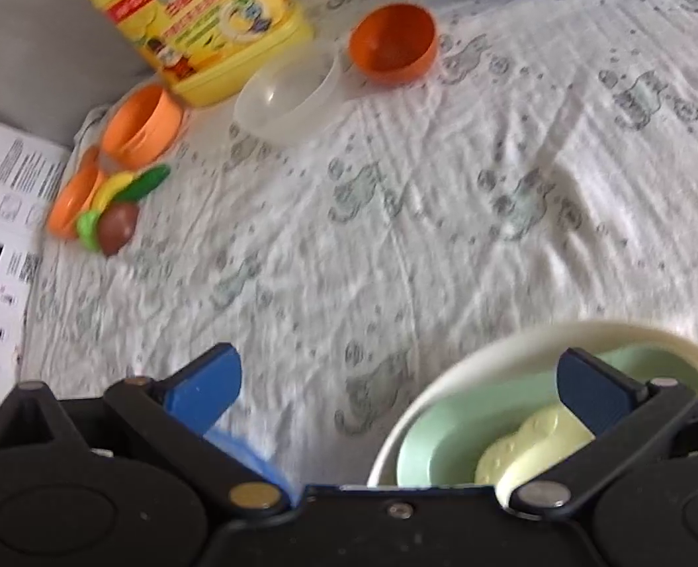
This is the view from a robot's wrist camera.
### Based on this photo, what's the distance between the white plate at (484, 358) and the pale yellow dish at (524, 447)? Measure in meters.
About 0.044 meters.

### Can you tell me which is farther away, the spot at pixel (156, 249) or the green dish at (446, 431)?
The spot at pixel (156, 249).

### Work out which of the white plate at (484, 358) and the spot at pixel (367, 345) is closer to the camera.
The white plate at (484, 358).

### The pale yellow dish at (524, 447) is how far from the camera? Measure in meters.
About 0.194 meters.

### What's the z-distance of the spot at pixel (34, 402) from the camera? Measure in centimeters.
About 8.0 centimeters.

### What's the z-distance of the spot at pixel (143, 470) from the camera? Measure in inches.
About 2.4 inches.

